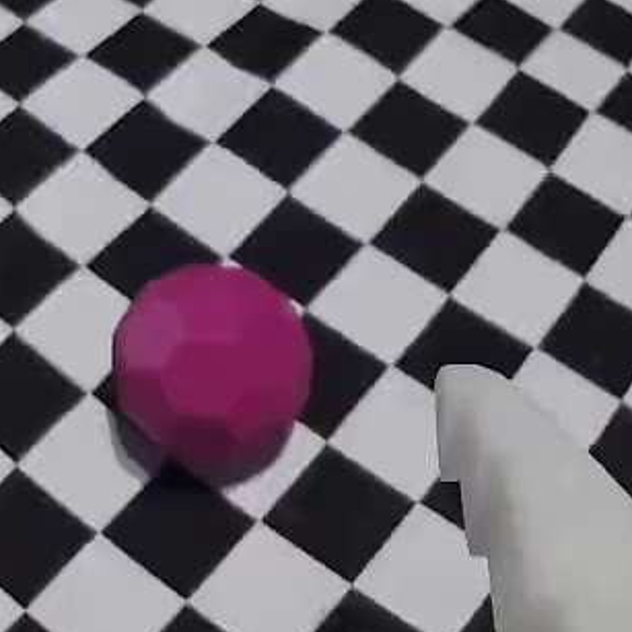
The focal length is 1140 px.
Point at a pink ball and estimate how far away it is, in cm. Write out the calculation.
Position in the image: (211, 365)
Edges: (120, 323), (301, 414)
Size in the image = sqrt((301 - 120)^2 + (414 - 323)^2) = 203 px
Physical size: about 3.3 cm
Depth = focal length * physical size / size in the image = 1140 * 3.3 / 203 = 18.5 cm
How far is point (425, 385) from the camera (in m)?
0.208
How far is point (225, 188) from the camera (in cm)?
23.1
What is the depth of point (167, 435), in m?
0.178
